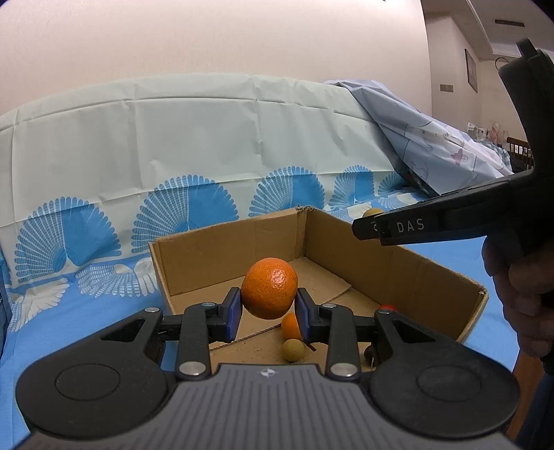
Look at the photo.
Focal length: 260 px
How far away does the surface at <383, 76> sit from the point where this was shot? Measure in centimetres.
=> 114.2 cm
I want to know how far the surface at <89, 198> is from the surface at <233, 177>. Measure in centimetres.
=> 35.6 cm
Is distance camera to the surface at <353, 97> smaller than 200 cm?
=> yes
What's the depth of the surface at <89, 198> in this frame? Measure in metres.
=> 0.449 m
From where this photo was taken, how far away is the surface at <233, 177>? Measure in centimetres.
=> 63.9 cm
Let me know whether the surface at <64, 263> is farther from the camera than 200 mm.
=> yes
